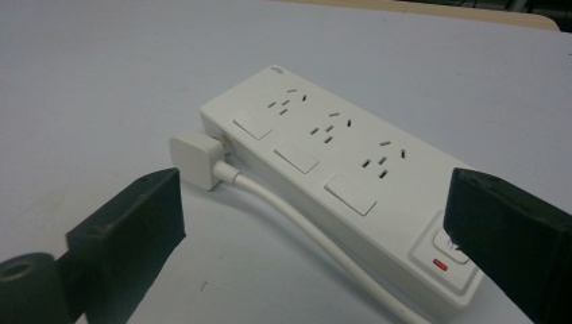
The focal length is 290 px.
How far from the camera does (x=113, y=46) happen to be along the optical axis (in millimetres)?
355

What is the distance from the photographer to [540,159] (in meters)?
0.218

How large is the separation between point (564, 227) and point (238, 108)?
203 mm

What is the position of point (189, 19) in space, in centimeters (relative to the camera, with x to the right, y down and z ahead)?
(-13.0, -19.3, 39.6)

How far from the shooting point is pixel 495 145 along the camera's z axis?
0.752ft

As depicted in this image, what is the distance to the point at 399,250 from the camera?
0.501 feet

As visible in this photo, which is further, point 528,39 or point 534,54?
point 528,39

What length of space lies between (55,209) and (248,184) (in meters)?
0.141

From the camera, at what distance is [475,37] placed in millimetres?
336

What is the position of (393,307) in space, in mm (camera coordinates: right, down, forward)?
(55, 74, 149)

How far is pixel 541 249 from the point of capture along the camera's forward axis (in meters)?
0.064

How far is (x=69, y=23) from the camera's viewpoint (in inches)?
15.95

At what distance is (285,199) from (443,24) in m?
0.314

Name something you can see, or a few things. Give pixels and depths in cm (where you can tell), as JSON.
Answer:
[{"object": "red-marked switch", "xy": [444, 253], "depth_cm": 14.8}, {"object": "white cable", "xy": [304, 222]}]

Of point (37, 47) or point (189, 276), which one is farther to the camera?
point (37, 47)

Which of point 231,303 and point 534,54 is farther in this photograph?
point 534,54

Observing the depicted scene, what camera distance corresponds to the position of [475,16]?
1.223 feet

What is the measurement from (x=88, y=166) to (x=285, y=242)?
16.9cm
